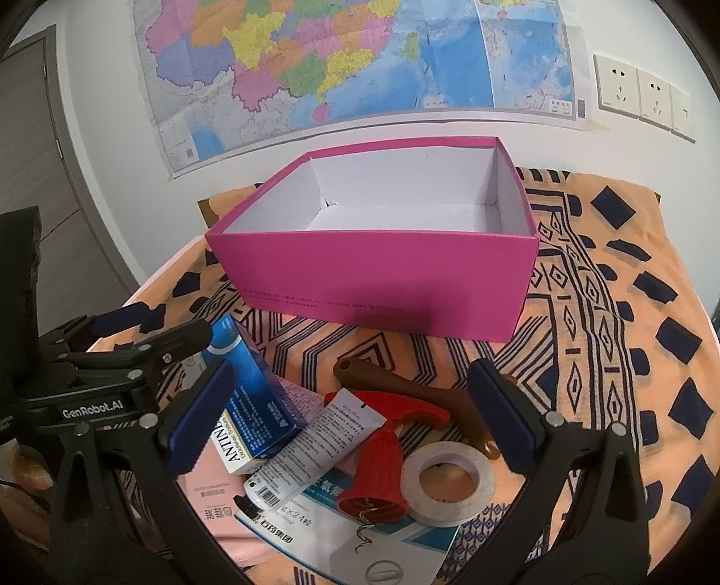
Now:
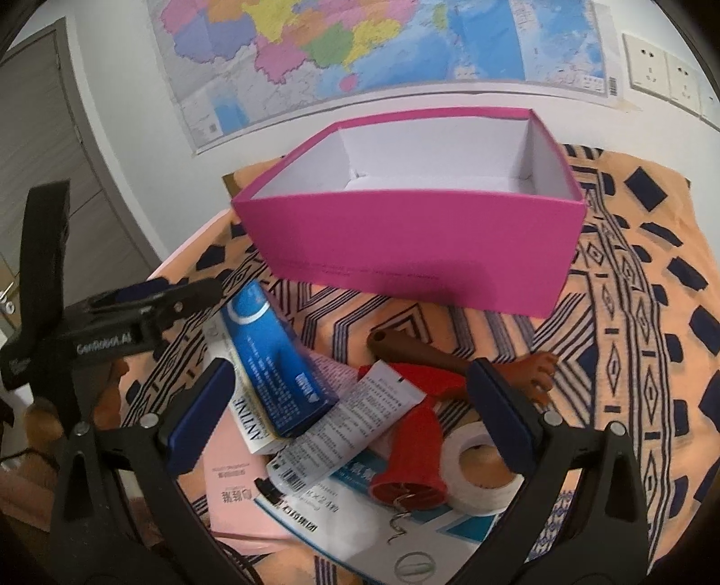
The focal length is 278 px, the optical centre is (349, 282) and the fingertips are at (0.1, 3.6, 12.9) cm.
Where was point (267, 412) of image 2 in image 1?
[242, 436]
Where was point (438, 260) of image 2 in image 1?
[399, 294]
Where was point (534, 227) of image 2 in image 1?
[488, 262]
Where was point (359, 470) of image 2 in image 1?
[328, 487]
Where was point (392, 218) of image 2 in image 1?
[355, 257]
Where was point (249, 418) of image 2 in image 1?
[227, 441]
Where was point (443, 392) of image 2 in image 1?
[403, 416]
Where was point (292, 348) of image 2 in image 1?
[263, 377]
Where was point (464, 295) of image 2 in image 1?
[427, 323]
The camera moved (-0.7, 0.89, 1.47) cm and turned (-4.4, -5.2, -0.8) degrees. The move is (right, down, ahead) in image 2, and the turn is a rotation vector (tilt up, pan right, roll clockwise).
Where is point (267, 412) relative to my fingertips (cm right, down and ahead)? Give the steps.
In image 1: (242, 436)
Lens distortion: too large to triangulate
Estimated depth ≈ 14.2 cm
Right of the camera ≈ -4.7 cm
Down from the camera ≈ 7.5 cm
From the fingertips = (right, down, depth) - fingertips = (-4.7, 7.5, 14.2) - (0.1, 3.6, 12.9) = (-4.8, 3.9, 1.3) cm
If I closed now, would that point be between the fingertips? no
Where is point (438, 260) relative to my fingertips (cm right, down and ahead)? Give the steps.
In image 1: (399, 294)
Lens distortion: too large to triangulate
Estimated depth ≈ 18.9 cm
Right of the camera ≈ 6.3 cm
Down from the camera ≈ -1.5 cm
From the fingertips = (right, down, depth) - fingertips = (6.3, -1.5, 18.9) - (0.1, 3.6, 12.9) = (6.2, -5.1, 6.0) cm
If I closed now, would that point be between the fingertips? no
